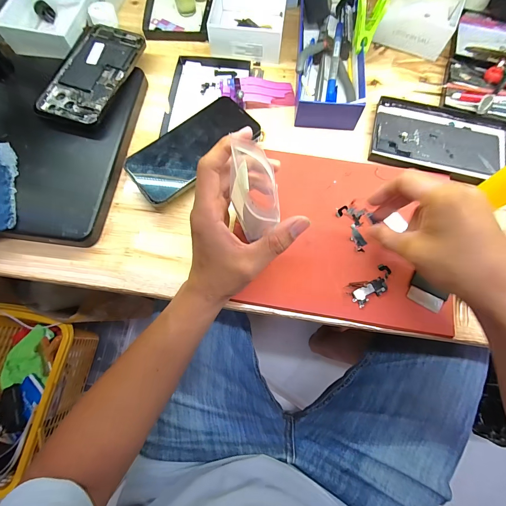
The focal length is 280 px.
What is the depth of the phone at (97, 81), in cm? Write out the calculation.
Edge pixels: (122, 29), (61, 119)
True size parallel to the image plane: about 14.0 cm
Apparent size = sqrt((122 - 61)^2 + (119 - 29)^2) = 109 px
Depth = focal length * true size / apparent size = 280 * 14.0 / 109 = 36.0 cm
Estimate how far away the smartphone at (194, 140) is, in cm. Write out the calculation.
Edge pixels: (137, 187), (248, 114)
True size parallel to the image plane: about 15.8 cm
Apparent size = sqrt((248 - 137)^2 + (187 - 114)^2) = 133 px
Depth = focal length * true size / apparent size = 280 * 15.8 / 133 = 33.3 cm
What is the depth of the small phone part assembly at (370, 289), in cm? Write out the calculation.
Edge pixels: (352, 298), (391, 273)
True size parallel to the image plane: about 5.0 cm
Apparent size = sqrt((391 - 352)^2 + (298 - 273)^2) = 46 px
Depth = focal length * true size / apparent size = 280 * 5.0 / 46 = 30.4 cm
